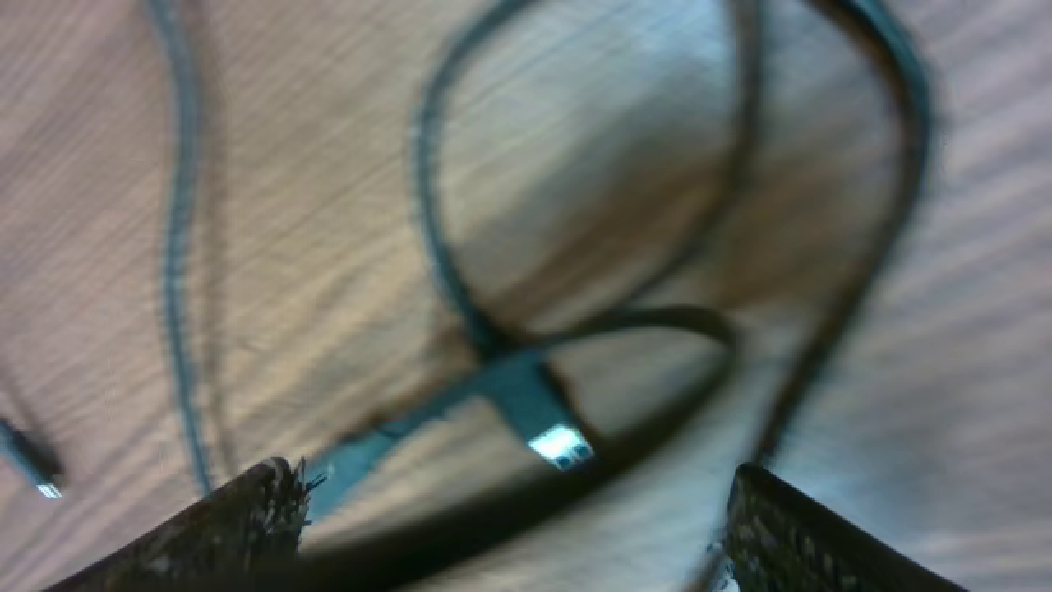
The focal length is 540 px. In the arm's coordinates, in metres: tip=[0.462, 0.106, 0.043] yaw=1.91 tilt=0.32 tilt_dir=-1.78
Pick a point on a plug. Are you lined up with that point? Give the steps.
Plug: at (551, 436)
Going straight down, the gripper lands at: (573, 380)
Offset right in the image ≈ -0.004 m
Offset up in the image ≈ -0.015 m
Image right, in the arm's axes = (cos(yaw), sin(yaw)) = (cos(1.91), sin(1.91)) = (-0.333, 0.943)
Image up, in the arm's axes = (-sin(yaw), cos(yaw)) = (-0.943, -0.333)
Move = offset right × image right + offset up × image up = -0.004 × (-0.333, 0.943) + (-0.015) × (-0.943, -0.333) = (0.015, 0.001) m
Target = tip + move = (0.462, 0.106) + (0.015, 0.001) = (0.477, 0.107) m
Distance to move = √(0.015² + 0.001²) = 0.015 m
Lined up (within 0.02 m)? 0.015 < 0.02, so yes
